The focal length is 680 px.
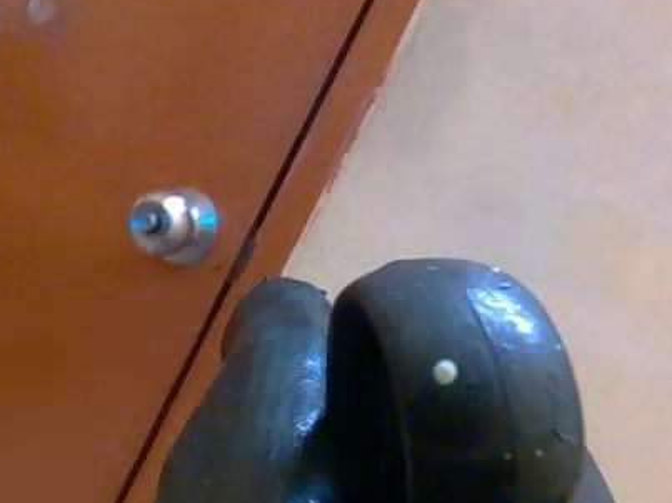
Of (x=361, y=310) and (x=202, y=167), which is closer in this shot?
(x=361, y=310)

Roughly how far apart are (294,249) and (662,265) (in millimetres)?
268

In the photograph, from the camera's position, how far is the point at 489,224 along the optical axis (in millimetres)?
521

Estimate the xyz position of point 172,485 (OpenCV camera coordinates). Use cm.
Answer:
(-1.5, 2.2, 6.2)

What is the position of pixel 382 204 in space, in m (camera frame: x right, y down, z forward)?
(0.037, -0.038, 0.547)

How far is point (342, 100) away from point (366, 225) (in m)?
0.101

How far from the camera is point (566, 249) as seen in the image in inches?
19.99

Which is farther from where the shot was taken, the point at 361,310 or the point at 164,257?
the point at 164,257

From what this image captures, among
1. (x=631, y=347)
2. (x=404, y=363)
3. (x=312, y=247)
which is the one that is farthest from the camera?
(x=312, y=247)

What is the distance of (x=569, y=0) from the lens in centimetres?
53.0

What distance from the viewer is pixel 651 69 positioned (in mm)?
515

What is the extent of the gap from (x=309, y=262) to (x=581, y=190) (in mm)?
217

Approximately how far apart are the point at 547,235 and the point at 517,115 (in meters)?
0.095

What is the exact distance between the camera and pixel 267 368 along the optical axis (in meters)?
0.068

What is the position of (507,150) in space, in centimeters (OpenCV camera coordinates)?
(13.1, -7.7, 52.6)

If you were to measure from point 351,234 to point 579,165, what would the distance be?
0.180 metres

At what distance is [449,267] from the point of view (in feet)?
0.217

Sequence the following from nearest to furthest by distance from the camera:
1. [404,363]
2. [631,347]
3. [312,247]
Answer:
[404,363], [631,347], [312,247]

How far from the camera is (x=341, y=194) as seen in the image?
0.557 m

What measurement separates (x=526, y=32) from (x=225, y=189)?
26.2 cm

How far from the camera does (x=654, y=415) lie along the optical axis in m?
0.485

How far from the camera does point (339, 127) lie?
51.4cm
